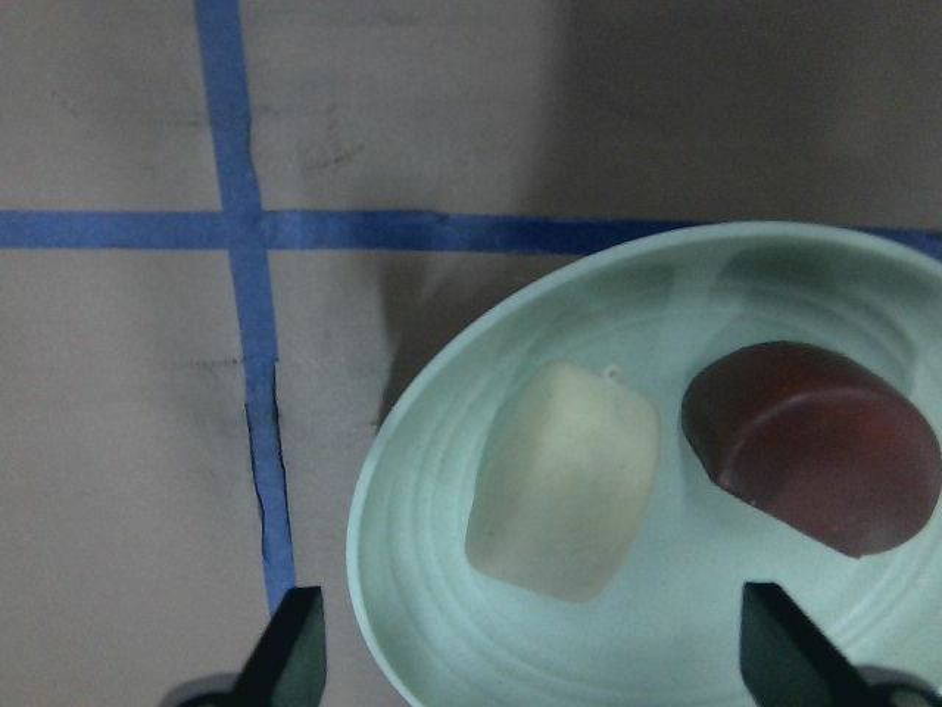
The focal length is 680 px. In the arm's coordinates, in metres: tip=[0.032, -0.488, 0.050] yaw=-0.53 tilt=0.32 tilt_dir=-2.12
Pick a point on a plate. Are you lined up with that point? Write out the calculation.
Plate: at (658, 305)
Where the gripper would land: (524, 563)
Error right in the image ≈ 0.037 m
Error up in the image ≈ 0.056 m
Image right, in the arm's axes = (cos(yaw), sin(yaw)) = (cos(-0.53), sin(-0.53)) = (0.863, -0.506)
Image up, in the arm's axes = (-sin(yaw), cos(yaw)) = (0.506, 0.863)
Move = error right × image right + error up × image up = 0.037 × (0.863, -0.506) + 0.056 × (0.506, 0.863) = (0.060, 0.030) m
Target = tip + move = (0.032, -0.488) + (0.060, 0.030) = (0.092, -0.458) m
Distance to move = √(0.060² + 0.030²) = 0.067 m
Lined up (within 0.02 m)? 0.067 ≥ 0.02, so no
